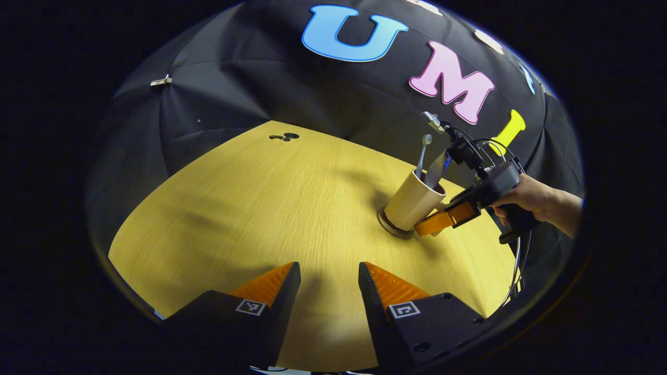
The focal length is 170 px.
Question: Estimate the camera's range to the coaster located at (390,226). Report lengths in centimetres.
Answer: around 29.1cm

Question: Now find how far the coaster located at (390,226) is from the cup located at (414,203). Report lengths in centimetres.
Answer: around 7.0cm

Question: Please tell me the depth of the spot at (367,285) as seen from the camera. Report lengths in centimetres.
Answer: around 10.4cm

